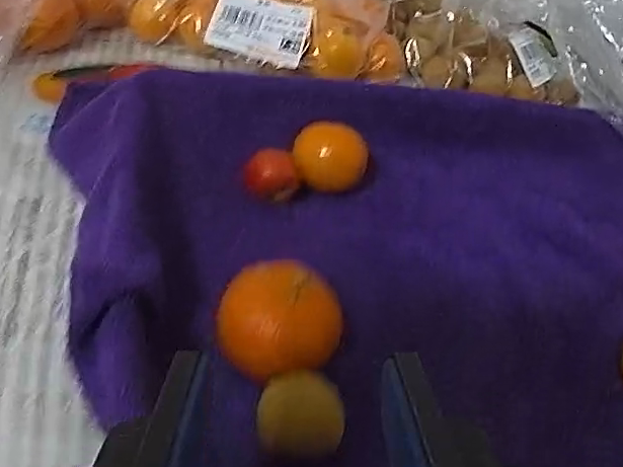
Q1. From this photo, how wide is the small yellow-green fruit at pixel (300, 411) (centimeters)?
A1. 2.6 centimeters

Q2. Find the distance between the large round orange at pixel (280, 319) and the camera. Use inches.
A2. 7.6 inches

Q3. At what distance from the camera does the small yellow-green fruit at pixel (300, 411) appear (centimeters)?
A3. 17.7 centimeters

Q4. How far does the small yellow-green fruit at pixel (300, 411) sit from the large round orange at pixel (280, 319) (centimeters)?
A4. 3.1 centimeters

